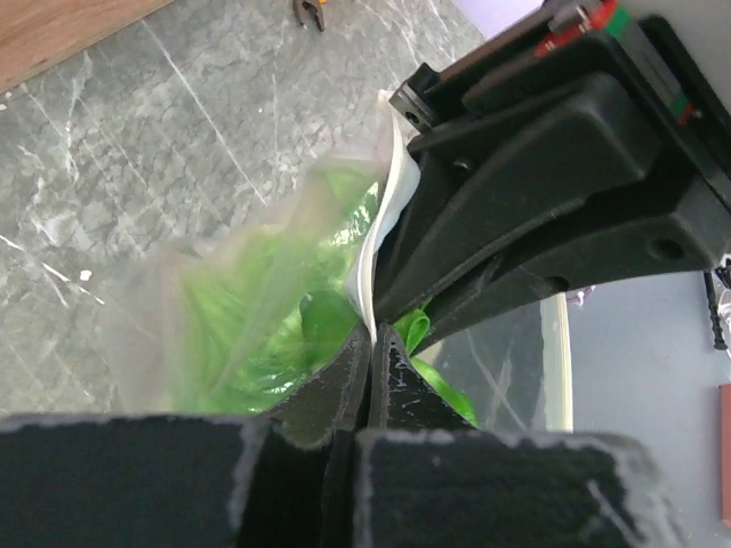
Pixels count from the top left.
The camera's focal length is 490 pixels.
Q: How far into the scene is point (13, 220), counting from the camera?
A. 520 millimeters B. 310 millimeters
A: B
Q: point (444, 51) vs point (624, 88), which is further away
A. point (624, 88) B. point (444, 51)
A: B
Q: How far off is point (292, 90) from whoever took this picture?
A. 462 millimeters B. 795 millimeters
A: A
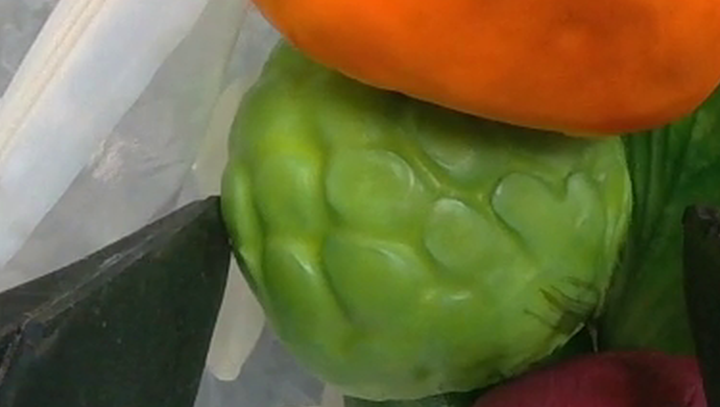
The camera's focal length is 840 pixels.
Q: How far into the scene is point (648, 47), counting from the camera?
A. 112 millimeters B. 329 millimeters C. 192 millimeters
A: A
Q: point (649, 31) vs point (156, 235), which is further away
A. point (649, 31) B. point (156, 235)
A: B
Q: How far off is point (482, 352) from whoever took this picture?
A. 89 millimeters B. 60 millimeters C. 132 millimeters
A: C
